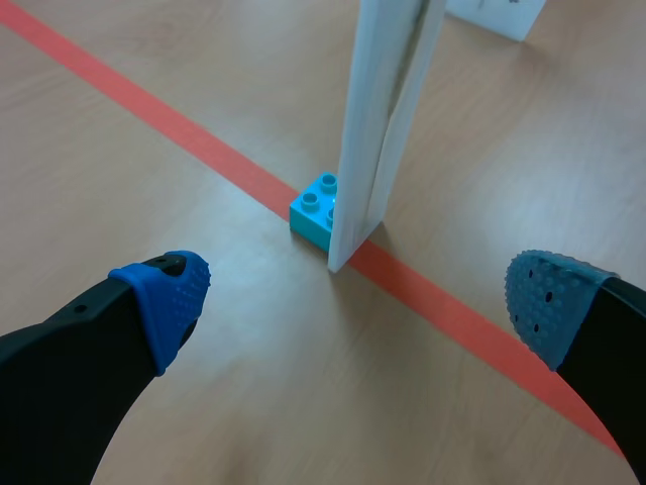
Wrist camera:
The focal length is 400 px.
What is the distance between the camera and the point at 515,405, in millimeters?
That's 179 mm.
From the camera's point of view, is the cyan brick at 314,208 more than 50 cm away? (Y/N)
N
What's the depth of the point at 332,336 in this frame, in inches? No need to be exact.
The camera is 7 in from the point at 332,336.
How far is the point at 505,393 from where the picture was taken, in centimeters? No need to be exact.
About 18 cm.
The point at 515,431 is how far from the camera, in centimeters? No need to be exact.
Roughly 17 cm.
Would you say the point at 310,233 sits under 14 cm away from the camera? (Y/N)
N
